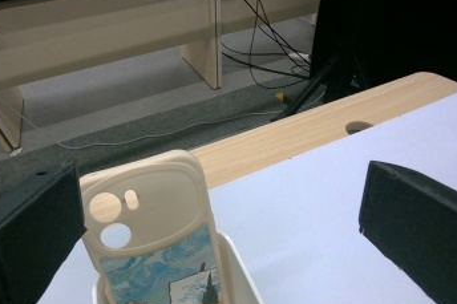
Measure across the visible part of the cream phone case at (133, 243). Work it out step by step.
True size ≈ 8.2 cm
Opposite edges: (89, 254), (214, 225)
Size in pixels = √((214 - 89)² + (254 - 225)²) = 128 px
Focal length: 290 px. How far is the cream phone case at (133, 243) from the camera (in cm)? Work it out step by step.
Distance = focal length × true size / size in pixels = 290 × 8.2 / 128 = 18.6 cm
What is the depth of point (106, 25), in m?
1.364
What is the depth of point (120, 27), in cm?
139.4
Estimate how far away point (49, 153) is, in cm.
150.0
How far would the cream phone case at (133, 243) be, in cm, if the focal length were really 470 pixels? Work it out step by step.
Distance = focal length × true size / size in pixels = 470 × 8.2 / 128 = 30.1 cm
